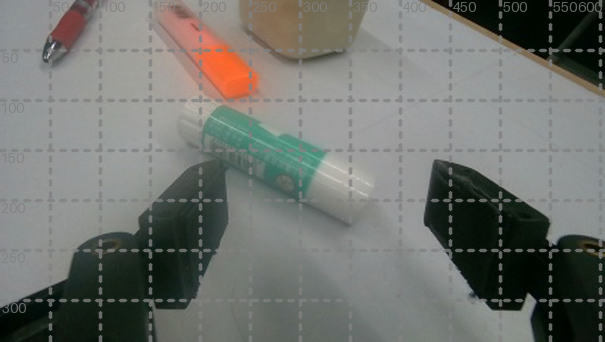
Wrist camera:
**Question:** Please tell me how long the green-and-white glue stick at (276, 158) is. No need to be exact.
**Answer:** Roughly 10 centimetres.

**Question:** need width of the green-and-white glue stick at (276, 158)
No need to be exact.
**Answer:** Roughly 2 centimetres.

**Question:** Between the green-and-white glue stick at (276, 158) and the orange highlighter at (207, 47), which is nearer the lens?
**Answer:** The green-and-white glue stick.

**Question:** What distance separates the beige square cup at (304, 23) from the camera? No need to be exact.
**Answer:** Roughly 21 centimetres.

